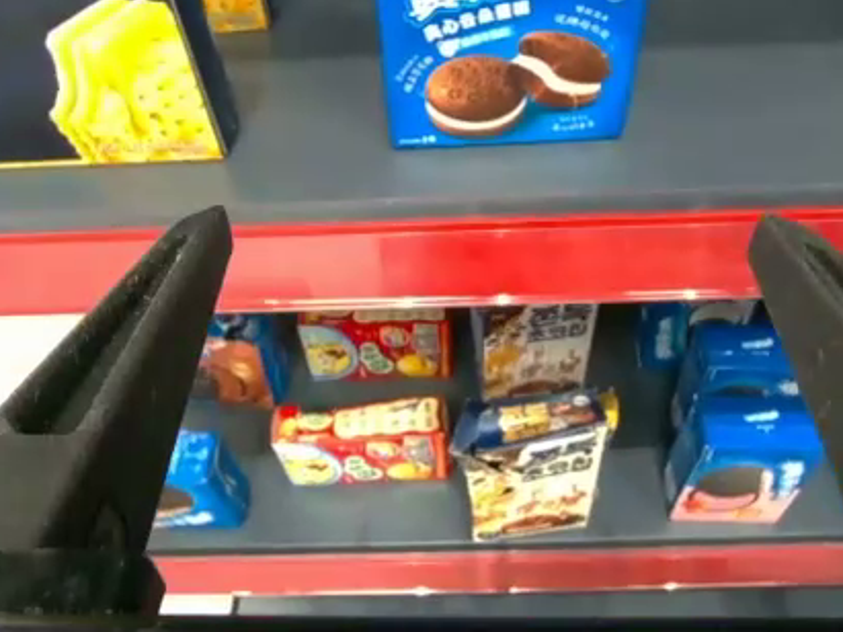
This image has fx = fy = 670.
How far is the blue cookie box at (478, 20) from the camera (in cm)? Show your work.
True span ≈ 10.8 cm
Edges: (380, 20), (643, 20)
Apparent span = 643 - 380 = 263 px
Depth = focal length × true span / apparent span = 670 × 10.8 / 263 = 27.5 cm
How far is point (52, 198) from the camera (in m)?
0.311
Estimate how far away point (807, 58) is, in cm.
36.0
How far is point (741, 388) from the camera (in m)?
0.565
